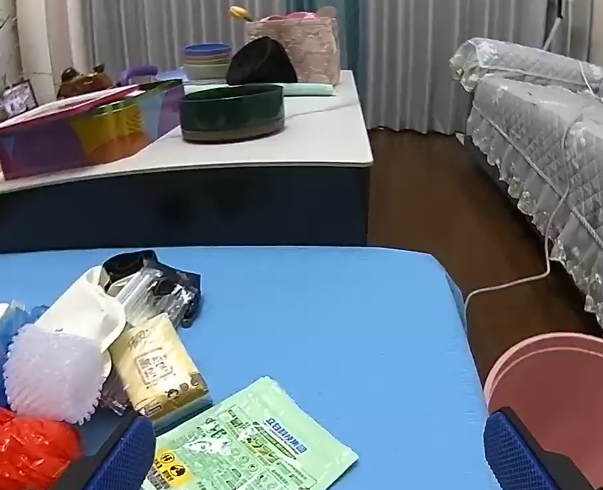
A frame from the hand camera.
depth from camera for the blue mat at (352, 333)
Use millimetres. 329 millimetres
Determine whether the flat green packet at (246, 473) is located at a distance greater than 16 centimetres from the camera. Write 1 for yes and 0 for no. 1
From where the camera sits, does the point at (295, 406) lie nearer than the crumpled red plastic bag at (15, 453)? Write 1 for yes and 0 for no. 0
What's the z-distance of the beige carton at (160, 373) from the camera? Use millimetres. 254 millimetres
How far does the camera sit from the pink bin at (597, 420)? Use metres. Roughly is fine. 0.35 metres
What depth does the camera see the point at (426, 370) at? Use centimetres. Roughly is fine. 29 centimetres
